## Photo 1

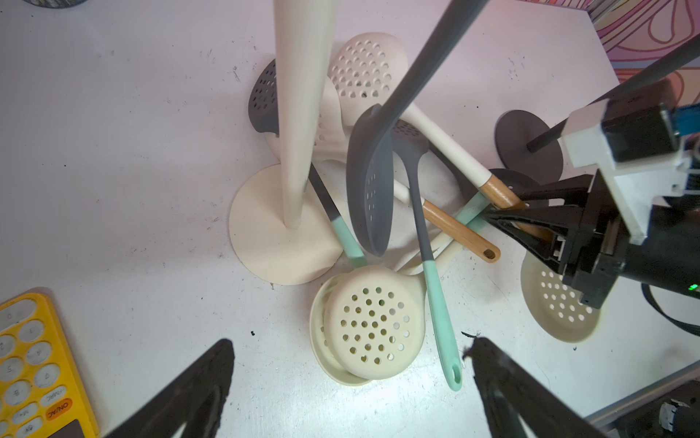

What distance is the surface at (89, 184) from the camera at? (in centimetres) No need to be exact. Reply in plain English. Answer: Depth: 25cm.
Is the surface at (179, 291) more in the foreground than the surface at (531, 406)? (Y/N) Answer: N
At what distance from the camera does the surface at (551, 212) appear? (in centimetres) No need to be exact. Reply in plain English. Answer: Looks like 22cm.
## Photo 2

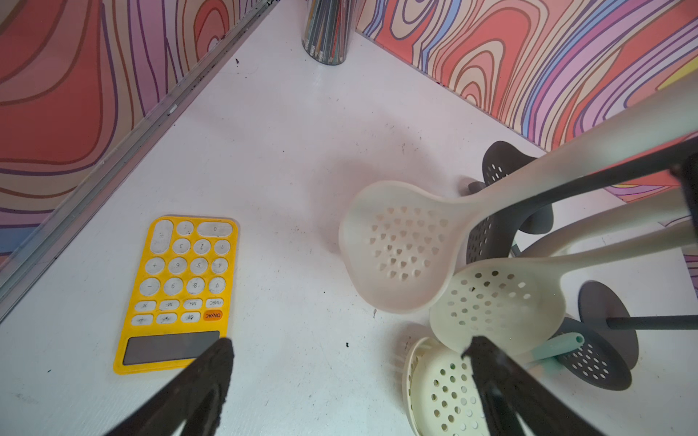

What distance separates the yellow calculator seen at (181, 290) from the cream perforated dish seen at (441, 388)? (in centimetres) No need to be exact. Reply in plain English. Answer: Just about 28cm.
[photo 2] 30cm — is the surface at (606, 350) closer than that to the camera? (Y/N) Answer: N
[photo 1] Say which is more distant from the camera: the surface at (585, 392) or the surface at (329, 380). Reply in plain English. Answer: It would be the surface at (585, 392).
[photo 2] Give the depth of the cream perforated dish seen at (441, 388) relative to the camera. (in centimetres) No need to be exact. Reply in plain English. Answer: 26cm.
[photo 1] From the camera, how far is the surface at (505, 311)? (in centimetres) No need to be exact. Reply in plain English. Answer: Approximately 34cm.
